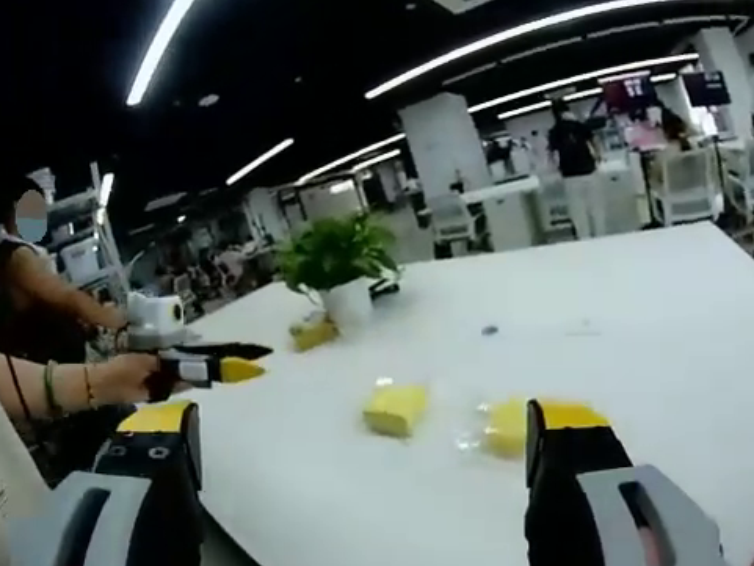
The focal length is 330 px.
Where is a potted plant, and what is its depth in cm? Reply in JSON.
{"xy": [333, 259], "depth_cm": 87.8}
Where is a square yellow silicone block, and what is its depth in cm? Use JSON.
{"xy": [395, 408], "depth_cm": 45.6}
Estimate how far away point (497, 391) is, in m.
0.466
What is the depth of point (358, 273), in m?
0.938
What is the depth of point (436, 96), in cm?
551.6
